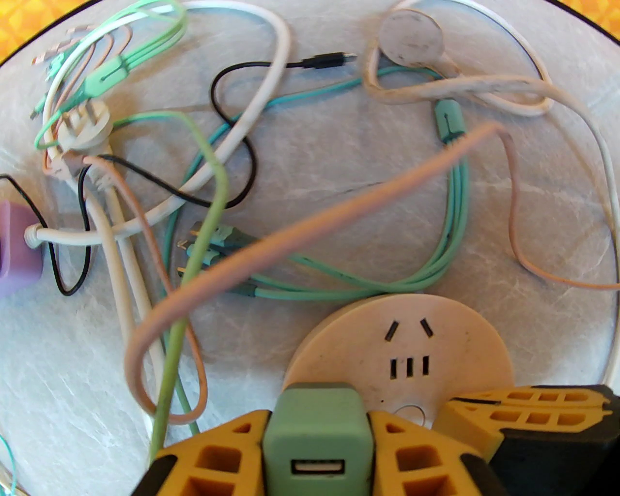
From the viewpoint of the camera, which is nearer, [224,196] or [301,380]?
[301,380]

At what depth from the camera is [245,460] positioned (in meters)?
0.06

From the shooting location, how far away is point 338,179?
0.15m

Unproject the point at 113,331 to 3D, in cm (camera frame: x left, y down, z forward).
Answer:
(10.1, 3.7, 14.1)

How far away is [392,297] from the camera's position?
0.11 meters

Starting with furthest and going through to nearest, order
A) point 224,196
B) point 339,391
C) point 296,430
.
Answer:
point 224,196 > point 339,391 > point 296,430

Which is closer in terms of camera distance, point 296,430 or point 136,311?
point 296,430

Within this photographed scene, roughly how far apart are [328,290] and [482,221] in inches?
3.34

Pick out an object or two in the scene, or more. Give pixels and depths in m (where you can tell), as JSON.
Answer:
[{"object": "white plug", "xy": [85, 127], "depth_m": 0.123}, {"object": "strip", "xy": [12, 252]}, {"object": "green plug", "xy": [319, 426], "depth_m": 0.066}, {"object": "pink cable", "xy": [339, 208]}, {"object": "round cream socket", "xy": [436, 348], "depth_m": 0.110}]

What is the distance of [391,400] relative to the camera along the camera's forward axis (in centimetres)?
10.9

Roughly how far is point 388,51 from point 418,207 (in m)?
0.09

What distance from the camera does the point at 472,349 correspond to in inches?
4.32

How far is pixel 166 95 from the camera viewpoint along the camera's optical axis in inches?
6.09

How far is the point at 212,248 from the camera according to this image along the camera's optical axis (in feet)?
0.45

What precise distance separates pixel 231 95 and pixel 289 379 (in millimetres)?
141

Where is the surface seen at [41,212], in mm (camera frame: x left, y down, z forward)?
(171, -29, 149)

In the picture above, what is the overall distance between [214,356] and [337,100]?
13.9 centimetres

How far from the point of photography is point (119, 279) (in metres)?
0.12
